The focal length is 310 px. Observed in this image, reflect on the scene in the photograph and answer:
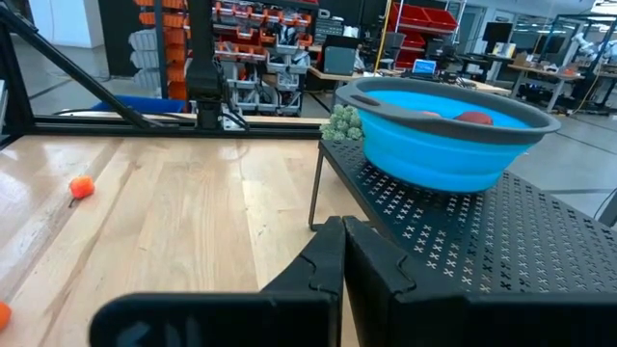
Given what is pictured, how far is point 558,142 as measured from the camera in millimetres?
4297

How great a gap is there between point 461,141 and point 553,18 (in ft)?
21.353

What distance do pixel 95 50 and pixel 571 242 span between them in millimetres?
5783

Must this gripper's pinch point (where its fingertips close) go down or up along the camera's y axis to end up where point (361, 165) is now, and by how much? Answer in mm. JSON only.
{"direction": "up", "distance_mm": 29}

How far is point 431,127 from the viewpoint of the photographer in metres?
0.241

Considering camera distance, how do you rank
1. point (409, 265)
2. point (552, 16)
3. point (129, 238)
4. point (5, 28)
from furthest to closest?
point (552, 16) → point (5, 28) → point (129, 238) → point (409, 265)

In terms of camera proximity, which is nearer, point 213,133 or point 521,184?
point 521,184

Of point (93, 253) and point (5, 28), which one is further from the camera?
point (5, 28)

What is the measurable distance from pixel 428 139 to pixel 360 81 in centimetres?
12.7

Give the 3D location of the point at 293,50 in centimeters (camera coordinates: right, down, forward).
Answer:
(-11.6, -89.3, 222.5)

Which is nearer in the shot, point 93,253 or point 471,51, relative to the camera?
point 93,253

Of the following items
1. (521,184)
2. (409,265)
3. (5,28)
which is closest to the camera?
(409,265)

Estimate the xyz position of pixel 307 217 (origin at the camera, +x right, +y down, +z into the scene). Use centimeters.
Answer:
(-0.4, 6.6, 48.3)

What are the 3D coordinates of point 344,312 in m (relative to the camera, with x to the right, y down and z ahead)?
(0.037, 0.147, 0.330)

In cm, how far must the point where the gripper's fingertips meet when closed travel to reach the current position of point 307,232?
34.5

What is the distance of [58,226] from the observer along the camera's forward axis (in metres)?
0.396

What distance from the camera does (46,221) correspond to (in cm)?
40.2

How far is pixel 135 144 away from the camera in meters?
0.650

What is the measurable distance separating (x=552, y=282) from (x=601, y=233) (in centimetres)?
11.5

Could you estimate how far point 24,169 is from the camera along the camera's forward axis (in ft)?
1.673

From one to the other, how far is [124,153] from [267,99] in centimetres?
188.8

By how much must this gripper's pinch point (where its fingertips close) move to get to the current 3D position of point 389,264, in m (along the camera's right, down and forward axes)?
(0.007, 0.001, -0.041)

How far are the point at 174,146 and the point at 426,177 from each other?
54.9 cm

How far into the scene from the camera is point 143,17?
241.7 cm

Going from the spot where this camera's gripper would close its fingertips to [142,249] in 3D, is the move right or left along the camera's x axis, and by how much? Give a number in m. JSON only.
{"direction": "left", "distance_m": 0.216}

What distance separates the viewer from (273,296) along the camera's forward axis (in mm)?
35

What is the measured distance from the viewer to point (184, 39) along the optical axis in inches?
91.03
